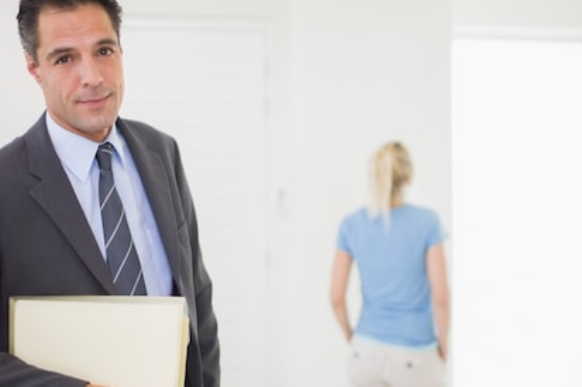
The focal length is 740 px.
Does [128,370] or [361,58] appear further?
[361,58]

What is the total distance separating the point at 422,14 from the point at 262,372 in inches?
69.1

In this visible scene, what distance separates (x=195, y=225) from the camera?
4.63 feet

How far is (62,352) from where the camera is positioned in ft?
3.42

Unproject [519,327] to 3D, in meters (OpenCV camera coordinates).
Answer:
(1.13, 0.67, 3.70)

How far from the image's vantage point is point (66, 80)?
1151mm

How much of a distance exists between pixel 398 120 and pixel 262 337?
3.79ft

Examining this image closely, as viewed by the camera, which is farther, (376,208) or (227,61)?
(227,61)

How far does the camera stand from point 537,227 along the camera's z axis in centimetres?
377

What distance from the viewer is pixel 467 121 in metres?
3.64

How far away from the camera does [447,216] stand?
337cm

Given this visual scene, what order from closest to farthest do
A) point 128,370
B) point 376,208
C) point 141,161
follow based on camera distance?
point 128,370 < point 141,161 < point 376,208

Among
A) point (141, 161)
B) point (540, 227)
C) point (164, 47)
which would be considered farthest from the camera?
point (540, 227)

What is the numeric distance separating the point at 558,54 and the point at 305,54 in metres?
1.44

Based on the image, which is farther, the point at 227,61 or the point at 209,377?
the point at 227,61

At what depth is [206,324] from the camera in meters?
1.34

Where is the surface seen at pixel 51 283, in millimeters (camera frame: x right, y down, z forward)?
(-351, 132, 1077)

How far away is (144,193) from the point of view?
1.25 metres

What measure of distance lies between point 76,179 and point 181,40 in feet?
6.93

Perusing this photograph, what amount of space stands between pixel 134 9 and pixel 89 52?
2062 millimetres

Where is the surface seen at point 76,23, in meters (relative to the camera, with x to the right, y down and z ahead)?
(-0.33, -0.26, 1.15)

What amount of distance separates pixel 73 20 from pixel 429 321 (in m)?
1.66

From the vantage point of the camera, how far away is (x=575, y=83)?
3.85m
